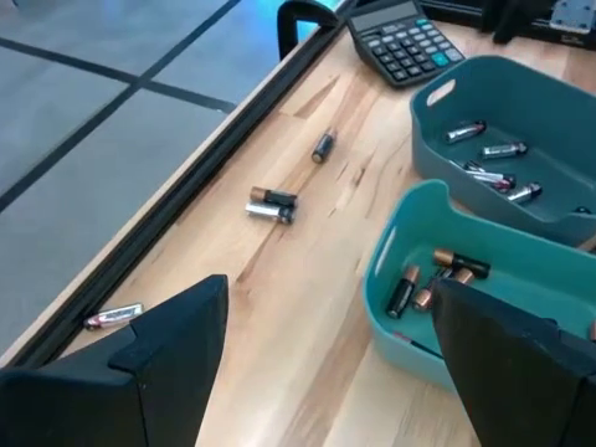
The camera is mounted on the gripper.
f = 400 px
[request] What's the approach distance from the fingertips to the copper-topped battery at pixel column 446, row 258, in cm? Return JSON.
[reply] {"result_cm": 22.8}
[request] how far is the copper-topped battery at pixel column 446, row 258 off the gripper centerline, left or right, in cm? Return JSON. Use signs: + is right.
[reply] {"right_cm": 12.1}
